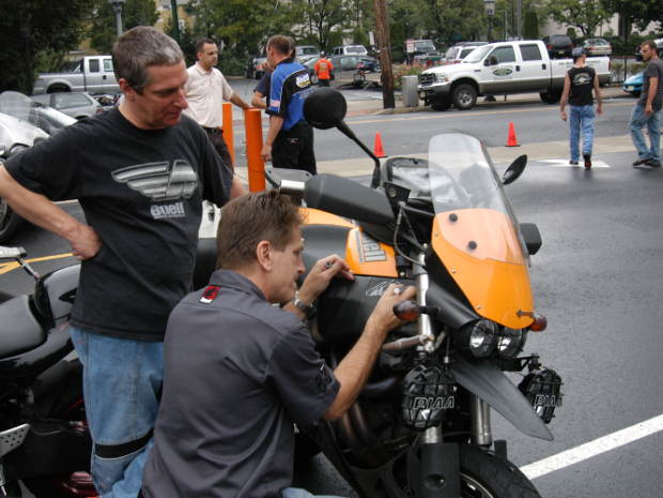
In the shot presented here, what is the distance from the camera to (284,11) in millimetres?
51939

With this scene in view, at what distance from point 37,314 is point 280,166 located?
4720 mm

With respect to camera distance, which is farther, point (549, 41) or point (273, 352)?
point (549, 41)

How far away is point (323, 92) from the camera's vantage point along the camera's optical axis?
3265 mm

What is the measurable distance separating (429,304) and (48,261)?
612cm

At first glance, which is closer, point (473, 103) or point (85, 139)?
point (85, 139)

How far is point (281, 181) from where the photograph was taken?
10.3 feet

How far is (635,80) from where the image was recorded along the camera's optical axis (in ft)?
81.2

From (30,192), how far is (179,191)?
20.8 inches

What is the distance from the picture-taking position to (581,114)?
12739 millimetres

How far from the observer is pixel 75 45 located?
31144 millimetres

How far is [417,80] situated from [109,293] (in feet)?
78.9

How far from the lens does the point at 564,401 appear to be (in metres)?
4.68

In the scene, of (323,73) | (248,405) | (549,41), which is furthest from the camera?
(549,41)

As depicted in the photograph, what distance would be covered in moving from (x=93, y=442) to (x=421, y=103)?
25.7 metres

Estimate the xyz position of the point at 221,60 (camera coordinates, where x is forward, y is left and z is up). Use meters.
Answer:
(54.98, 7.57, 13.00)

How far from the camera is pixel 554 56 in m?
36.6

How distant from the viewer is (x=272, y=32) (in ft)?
172

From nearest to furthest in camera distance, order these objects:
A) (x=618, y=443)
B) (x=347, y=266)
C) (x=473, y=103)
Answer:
(x=347, y=266)
(x=618, y=443)
(x=473, y=103)

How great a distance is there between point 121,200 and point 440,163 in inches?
47.4

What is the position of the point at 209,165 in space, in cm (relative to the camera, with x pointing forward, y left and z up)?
(327, 50, 34)

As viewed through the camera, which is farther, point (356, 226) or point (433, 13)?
point (433, 13)

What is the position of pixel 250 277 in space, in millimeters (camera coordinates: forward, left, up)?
(2404, 244, -87)
